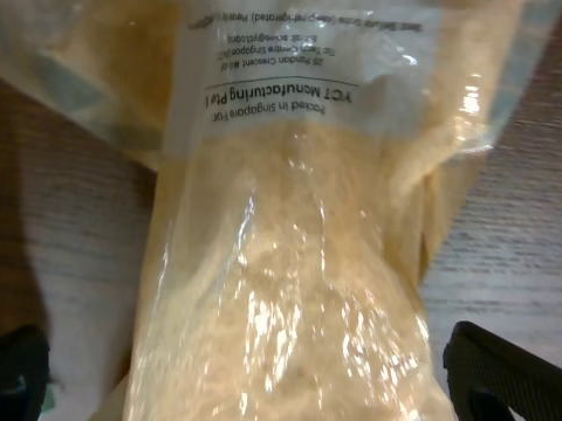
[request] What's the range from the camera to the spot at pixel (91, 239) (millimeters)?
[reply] approx. 122 mm
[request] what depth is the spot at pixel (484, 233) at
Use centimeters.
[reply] approx. 13.6 cm
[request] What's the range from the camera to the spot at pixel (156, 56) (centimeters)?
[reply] approx. 10.0 cm
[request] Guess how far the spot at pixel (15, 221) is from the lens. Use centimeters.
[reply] approx. 11.7 cm
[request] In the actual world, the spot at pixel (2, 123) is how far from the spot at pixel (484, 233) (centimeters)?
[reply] approx. 15.7 cm
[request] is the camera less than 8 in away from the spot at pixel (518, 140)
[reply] yes
